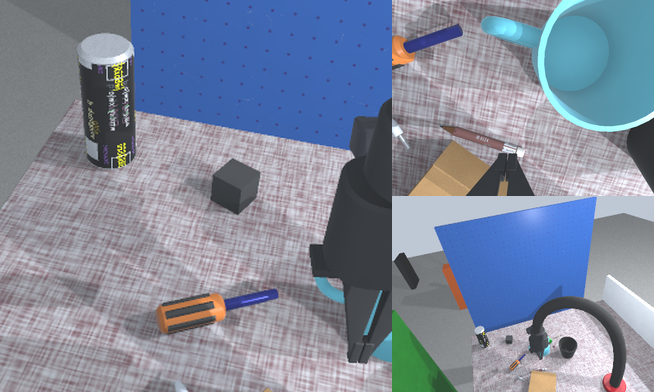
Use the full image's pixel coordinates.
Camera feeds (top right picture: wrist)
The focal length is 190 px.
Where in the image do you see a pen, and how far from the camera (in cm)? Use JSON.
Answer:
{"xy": [484, 140], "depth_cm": 18.5}

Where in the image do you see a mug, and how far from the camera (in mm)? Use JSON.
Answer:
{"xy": [608, 58], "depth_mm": 168}

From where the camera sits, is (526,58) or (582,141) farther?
(582,141)

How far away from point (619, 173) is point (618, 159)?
1.6 cm

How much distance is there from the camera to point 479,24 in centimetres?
16.7

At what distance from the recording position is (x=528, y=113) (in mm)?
187

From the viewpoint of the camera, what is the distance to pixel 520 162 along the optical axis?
0.660 ft

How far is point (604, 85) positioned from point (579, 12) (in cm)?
6.2

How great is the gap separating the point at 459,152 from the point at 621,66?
0.166 m

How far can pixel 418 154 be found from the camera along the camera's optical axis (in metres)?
0.200

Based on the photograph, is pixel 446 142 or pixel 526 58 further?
pixel 446 142

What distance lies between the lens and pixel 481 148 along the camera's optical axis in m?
0.197

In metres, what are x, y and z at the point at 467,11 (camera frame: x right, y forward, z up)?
(-0.049, 0.164, 0.077)

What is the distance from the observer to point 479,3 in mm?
162

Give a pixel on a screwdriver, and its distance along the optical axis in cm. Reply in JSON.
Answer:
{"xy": [394, 52], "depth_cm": 15.0}

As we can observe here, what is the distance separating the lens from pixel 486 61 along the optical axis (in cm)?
17.5

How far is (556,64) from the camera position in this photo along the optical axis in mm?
171

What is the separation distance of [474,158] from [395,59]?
0.117 meters

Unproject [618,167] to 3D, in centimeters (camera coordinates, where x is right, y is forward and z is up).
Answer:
(10.3, 20.1, -7.6)

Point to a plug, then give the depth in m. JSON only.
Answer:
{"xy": [397, 131], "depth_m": 0.186}
